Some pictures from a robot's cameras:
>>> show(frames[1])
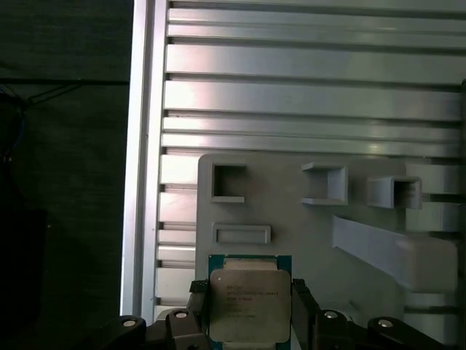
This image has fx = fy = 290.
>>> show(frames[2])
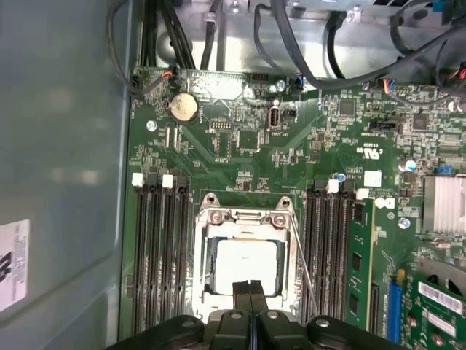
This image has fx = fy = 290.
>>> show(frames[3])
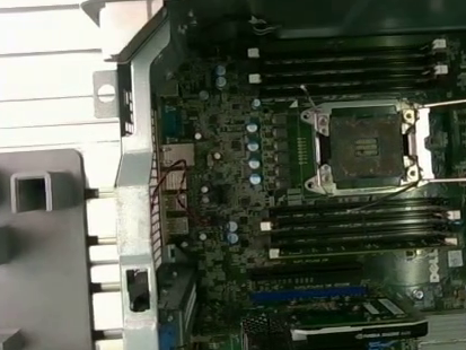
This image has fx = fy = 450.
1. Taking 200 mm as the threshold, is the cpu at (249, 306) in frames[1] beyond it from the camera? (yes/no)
no
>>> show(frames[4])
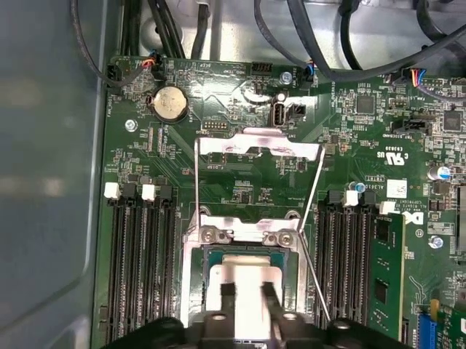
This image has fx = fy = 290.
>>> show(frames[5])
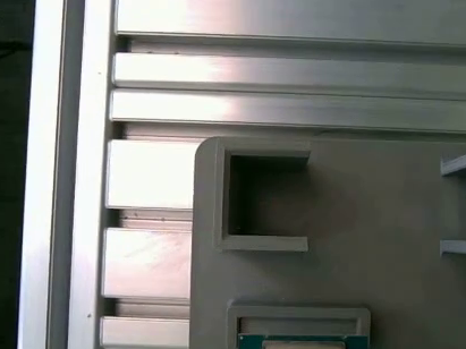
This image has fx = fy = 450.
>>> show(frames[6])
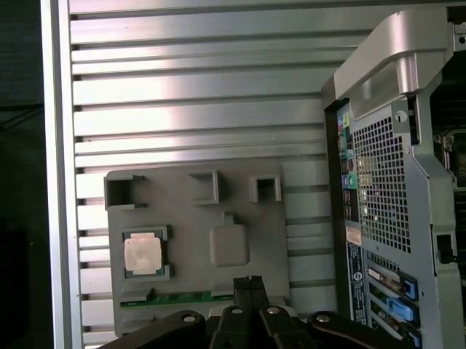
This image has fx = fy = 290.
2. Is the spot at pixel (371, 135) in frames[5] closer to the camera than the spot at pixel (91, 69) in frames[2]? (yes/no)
no
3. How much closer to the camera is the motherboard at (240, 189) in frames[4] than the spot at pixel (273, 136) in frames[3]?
179 mm
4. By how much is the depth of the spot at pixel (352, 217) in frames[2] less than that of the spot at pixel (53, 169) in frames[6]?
154 mm
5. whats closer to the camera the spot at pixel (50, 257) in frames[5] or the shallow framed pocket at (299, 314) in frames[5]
the shallow framed pocket at (299, 314) in frames[5]
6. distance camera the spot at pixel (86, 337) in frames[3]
376 mm
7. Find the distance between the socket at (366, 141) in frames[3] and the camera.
359 mm
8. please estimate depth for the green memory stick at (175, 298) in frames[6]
338 mm
